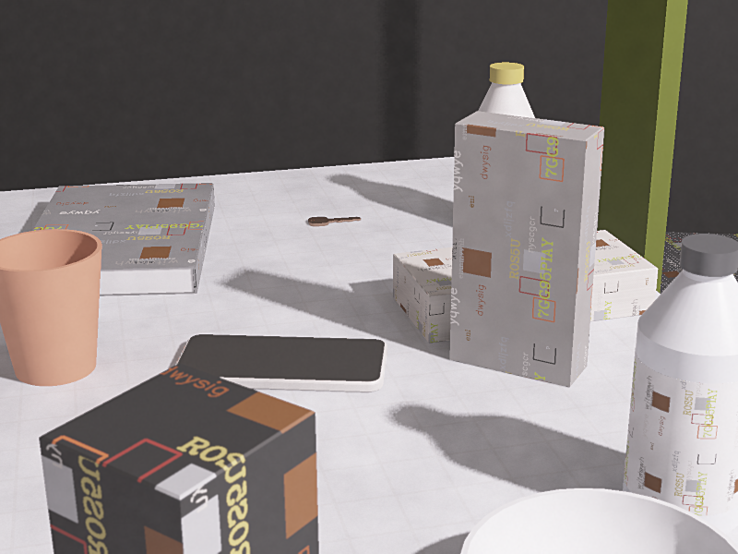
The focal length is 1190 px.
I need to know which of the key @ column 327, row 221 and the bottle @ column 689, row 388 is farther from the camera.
key

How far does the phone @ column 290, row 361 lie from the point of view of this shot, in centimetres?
84.9

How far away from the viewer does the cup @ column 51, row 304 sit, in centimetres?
80.2

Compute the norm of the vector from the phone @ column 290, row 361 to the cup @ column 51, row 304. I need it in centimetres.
17.0

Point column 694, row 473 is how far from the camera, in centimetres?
64.6

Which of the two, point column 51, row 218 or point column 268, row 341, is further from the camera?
point column 51, row 218

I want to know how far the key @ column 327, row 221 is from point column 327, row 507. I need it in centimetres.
48.1

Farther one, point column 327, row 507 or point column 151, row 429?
point column 327, row 507

